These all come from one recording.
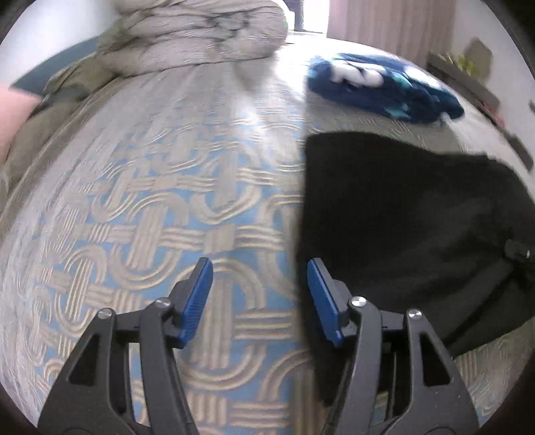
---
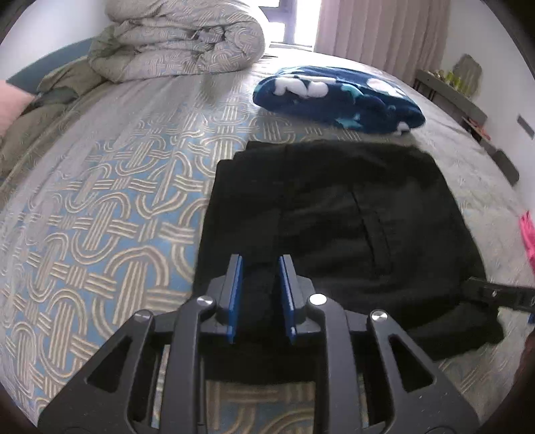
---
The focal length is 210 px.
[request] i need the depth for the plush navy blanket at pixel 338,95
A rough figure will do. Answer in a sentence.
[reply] Looking through the camera, the plush navy blanket at pixel 338,95 is about 0.23 m away.
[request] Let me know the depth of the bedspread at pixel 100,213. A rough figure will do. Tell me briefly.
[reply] The bedspread at pixel 100,213 sits 0.17 m from the camera.
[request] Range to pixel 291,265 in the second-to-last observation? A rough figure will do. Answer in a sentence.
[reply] Seen from the camera, pixel 291,265 in the second-to-last observation lies at a depth of 0.13 m.
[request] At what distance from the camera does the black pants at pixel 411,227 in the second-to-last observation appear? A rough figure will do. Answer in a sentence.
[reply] By my estimate, the black pants at pixel 411,227 in the second-to-last observation is 0.13 m from the camera.
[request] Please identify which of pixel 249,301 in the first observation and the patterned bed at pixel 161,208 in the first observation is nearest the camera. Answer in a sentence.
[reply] When pixel 249,301 in the first observation and the patterned bed at pixel 161,208 in the first observation are compared by distance to the camera, the closer is pixel 249,301 in the first observation.
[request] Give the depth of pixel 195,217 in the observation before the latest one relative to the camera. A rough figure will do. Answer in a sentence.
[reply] From the lens, pixel 195,217 in the observation before the latest one is about 0.16 m away.
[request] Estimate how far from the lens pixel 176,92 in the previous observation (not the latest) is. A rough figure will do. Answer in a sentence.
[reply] Looking through the camera, pixel 176,92 in the previous observation (not the latest) is about 0.31 m away.
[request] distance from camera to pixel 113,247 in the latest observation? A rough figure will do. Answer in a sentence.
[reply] Measured from the camera, pixel 113,247 in the latest observation is 0.15 m away.
